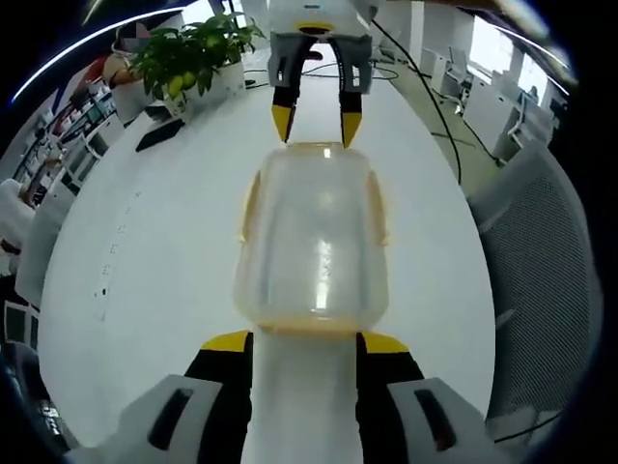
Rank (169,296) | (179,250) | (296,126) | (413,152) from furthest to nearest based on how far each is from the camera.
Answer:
(296,126), (413,152), (179,250), (169,296)

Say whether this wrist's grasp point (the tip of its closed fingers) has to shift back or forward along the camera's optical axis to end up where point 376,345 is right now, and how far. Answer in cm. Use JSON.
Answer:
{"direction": "back", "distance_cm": 3.5}

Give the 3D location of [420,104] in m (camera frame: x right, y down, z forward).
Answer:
(1.568, -1.841, 2.036)

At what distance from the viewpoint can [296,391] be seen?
6.06 inches

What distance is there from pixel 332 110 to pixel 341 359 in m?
0.442

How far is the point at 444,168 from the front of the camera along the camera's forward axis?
0.279 meters

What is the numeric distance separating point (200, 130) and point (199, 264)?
36.1cm

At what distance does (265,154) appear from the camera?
31.2cm

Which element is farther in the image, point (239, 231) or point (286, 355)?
point (239, 231)

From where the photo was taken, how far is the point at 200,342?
17.9 cm

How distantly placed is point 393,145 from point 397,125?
8.6cm

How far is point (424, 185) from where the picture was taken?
0.261 metres

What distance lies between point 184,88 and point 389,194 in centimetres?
54.0

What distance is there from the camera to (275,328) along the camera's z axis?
0.185 metres

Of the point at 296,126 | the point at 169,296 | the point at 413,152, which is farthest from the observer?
the point at 296,126

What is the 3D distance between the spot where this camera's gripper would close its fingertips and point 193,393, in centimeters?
8.5

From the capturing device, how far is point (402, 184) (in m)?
0.263

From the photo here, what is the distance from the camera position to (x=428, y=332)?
0.556 feet

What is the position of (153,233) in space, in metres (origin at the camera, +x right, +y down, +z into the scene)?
(-0.240, -0.008, 0.254)

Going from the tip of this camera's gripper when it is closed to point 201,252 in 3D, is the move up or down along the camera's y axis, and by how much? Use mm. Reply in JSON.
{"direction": "up", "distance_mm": 33}

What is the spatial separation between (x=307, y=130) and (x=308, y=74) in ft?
1.322

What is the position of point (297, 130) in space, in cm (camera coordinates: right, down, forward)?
(-1.6, -20.2, 34.2)

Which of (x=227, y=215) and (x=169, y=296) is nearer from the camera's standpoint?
(x=169, y=296)

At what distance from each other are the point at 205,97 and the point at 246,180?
40.8 cm

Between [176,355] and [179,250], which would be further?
[179,250]

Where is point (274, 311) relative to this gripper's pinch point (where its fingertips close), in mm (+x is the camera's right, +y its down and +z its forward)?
(-28, 18, 59)

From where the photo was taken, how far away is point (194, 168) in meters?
0.316
